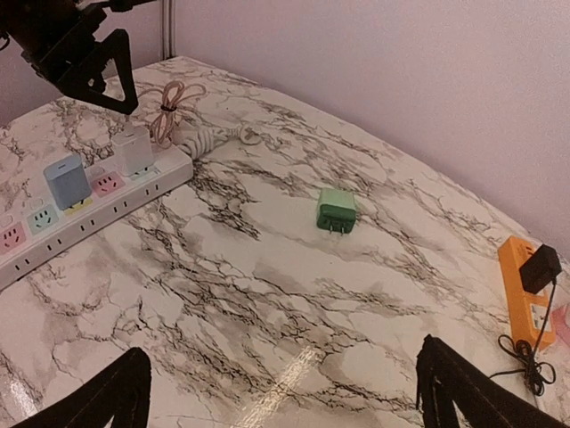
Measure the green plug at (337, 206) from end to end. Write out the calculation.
Actual size ≈ 4.8 cm
Edge pixels: (334, 231), (339, 190)
Size in the image = sqrt((339 - 334)^2 + (231 - 190)^2) = 41 px
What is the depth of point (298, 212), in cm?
35.6
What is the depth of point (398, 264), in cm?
31.9
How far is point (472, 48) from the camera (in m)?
0.348
